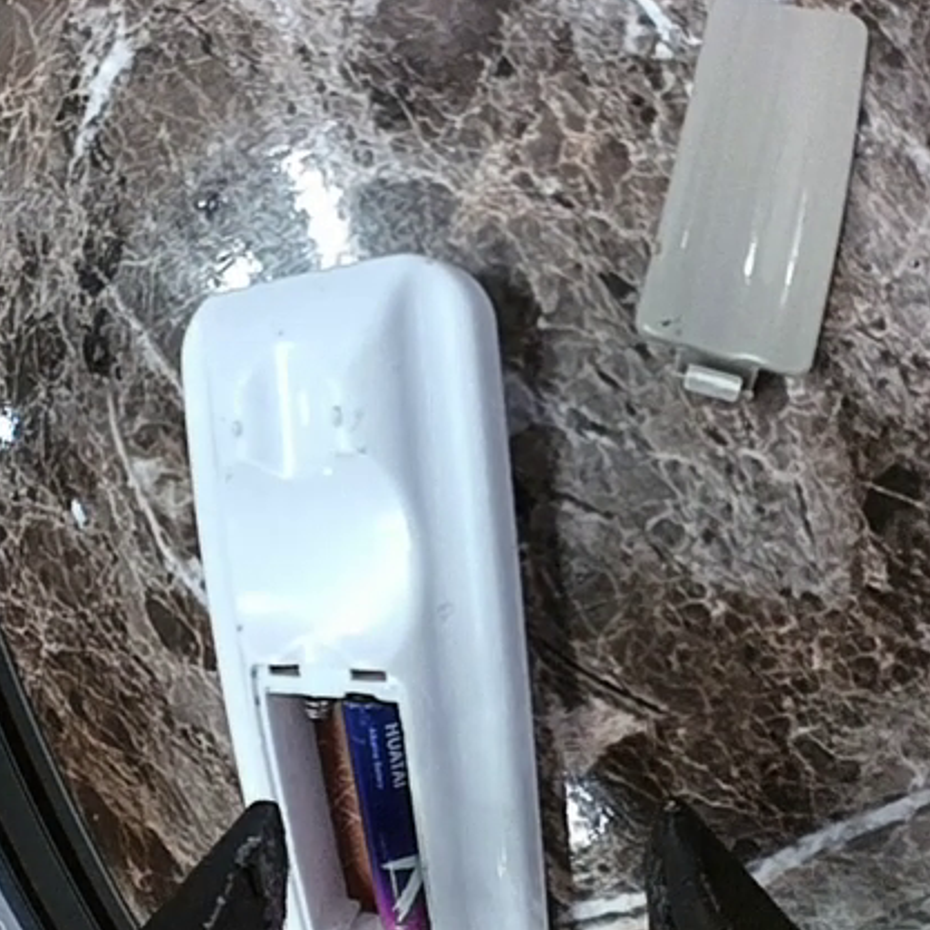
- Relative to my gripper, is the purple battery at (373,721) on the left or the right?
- Should be left.
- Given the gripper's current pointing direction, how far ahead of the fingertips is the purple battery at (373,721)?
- 13 mm in the pointing direction.
